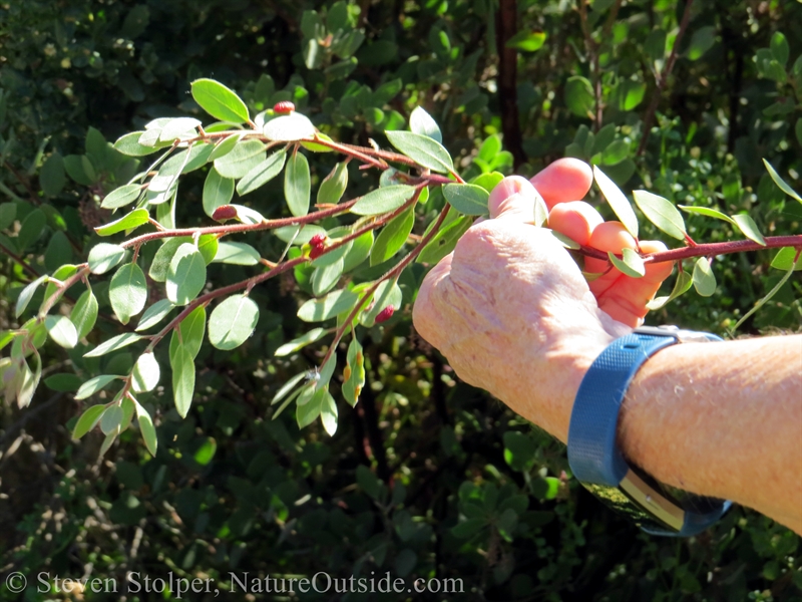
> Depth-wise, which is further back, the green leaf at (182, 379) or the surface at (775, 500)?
green leaf at (182, 379)
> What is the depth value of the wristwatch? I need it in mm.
440
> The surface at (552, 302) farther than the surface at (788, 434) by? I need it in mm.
75
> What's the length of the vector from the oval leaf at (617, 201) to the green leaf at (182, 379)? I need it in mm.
182
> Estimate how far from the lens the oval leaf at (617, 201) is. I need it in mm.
491
